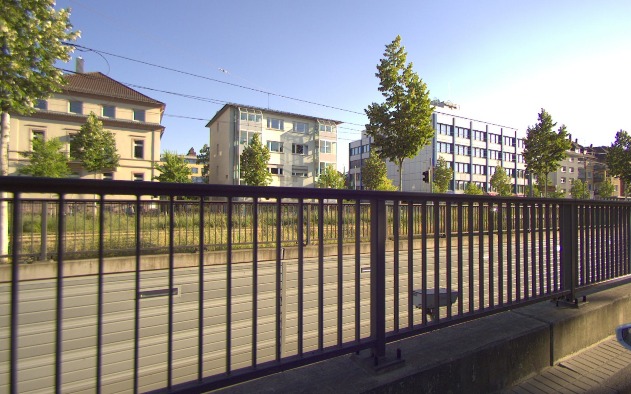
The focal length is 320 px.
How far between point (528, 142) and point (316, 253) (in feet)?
46.7

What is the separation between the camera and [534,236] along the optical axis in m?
2.94

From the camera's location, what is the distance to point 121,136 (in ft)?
115

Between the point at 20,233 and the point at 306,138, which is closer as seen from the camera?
the point at 20,233

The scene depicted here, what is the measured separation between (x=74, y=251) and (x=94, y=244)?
1.37ft

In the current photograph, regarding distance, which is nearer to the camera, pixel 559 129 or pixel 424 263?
pixel 424 263

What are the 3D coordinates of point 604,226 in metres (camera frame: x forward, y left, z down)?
(3.71, -3.29, 0.30)

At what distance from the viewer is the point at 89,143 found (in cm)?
1749

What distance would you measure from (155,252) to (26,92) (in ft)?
12.9

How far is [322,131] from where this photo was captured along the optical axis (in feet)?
151

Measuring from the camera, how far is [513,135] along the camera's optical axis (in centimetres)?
7203

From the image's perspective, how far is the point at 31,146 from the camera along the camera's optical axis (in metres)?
31.6

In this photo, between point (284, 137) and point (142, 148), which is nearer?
point (142, 148)

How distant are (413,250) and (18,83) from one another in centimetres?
960

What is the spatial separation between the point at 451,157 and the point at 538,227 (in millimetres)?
63606

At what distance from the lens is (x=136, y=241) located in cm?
635

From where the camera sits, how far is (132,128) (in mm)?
35671

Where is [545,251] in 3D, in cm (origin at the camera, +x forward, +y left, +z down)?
(301, -211, 47)

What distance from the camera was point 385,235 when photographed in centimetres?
905

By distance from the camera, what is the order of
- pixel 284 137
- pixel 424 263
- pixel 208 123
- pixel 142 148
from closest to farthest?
1. pixel 424 263
2. pixel 142 148
3. pixel 284 137
4. pixel 208 123

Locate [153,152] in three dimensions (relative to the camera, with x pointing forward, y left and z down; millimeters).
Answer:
(36633, 18649, -5065)

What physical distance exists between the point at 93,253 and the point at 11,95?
3.25 meters

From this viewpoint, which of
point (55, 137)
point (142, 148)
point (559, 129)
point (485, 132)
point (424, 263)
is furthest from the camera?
point (485, 132)
